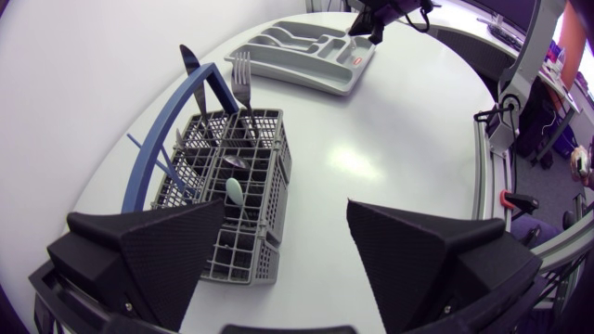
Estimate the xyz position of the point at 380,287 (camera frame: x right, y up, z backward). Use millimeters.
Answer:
(37, -54, -65)

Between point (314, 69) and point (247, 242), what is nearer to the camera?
point (247, 242)

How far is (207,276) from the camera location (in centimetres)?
16.6

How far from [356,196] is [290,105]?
0.798 ft

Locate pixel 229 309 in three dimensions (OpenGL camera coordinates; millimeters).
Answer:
(-86, -232, -236)

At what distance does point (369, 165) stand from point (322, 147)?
0.092m

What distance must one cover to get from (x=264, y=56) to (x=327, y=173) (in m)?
0.398

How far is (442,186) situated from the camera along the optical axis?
0.292 meters

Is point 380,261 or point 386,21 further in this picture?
point 386,21

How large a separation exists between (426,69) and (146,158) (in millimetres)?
657

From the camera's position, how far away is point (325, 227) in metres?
0.294

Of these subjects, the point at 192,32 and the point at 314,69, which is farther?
the point at 192,32

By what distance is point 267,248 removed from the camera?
21.9cm

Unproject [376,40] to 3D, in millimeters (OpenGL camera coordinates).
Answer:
(163, 205, -325)

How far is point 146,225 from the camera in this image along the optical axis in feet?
0.152

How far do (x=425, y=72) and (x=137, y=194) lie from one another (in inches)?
25.66

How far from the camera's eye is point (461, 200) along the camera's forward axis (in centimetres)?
26.9

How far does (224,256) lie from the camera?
0.590 feet

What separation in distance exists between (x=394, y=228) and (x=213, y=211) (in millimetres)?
80

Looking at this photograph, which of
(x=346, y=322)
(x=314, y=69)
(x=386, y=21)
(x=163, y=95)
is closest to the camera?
(x=346, y=322)

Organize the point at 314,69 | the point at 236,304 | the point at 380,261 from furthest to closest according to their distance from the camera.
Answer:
the point at 314,69 → the point at 236,304 → the point at 380,261

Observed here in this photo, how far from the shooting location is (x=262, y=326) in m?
0.218

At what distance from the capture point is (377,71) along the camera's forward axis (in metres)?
0.487
